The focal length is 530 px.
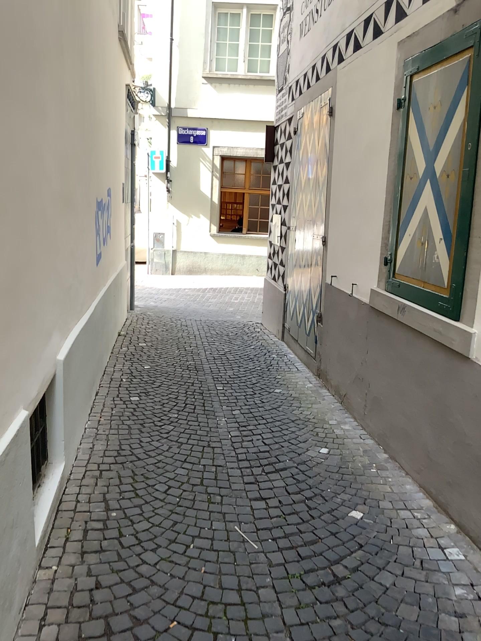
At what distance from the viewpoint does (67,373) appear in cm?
306

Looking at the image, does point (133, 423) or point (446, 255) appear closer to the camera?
point (446, 255)

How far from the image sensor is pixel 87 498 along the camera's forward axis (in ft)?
9.43

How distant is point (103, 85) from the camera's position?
4.65 metres

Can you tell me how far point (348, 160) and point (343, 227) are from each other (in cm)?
55

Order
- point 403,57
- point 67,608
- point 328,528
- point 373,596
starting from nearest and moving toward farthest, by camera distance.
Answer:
1. point 67,608
2. point 373,596
3. point 328,528
4. point 403,57

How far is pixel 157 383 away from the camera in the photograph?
489 centimetres

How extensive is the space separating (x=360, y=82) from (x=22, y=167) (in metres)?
2.99

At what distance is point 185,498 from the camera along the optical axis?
299 cm

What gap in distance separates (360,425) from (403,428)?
72 cm

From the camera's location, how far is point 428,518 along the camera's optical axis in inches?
113

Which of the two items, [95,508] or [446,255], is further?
[446,255]

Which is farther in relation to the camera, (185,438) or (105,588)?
(185,438)

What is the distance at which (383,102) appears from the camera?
3.74m

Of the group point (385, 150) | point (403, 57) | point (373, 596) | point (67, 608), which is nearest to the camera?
point (67, 608)

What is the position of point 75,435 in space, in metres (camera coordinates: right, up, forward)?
(-1.04, -0.77, 3.36)

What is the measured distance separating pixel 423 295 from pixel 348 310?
118 centimetres

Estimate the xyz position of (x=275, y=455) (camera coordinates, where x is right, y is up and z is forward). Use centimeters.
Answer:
(24, -96, 360)

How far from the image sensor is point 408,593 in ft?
7.59

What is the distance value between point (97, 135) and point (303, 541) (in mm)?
3522

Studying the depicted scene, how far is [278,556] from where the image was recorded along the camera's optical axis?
254 cm

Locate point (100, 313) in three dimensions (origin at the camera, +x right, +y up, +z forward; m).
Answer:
(-1.24, 0.00, 4.75)

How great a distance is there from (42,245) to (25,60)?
2.51ft
